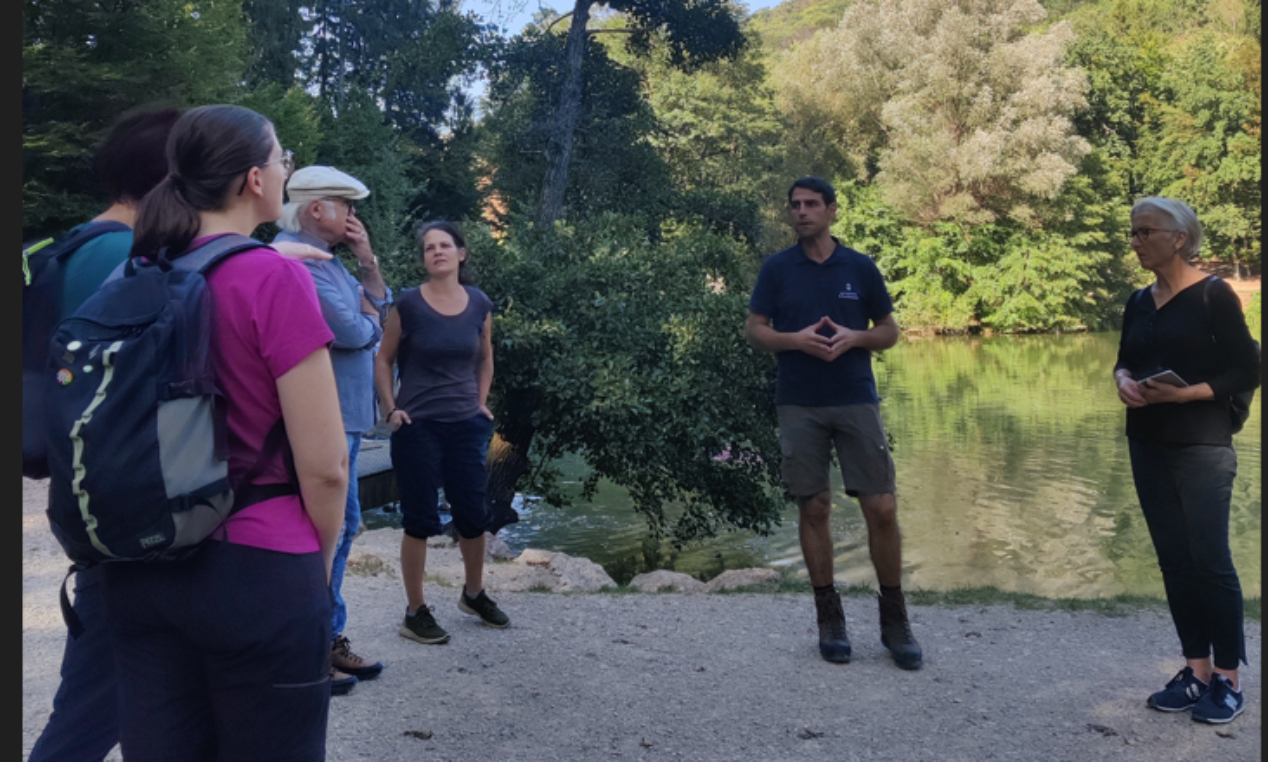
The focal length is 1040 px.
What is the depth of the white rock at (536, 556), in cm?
812.5
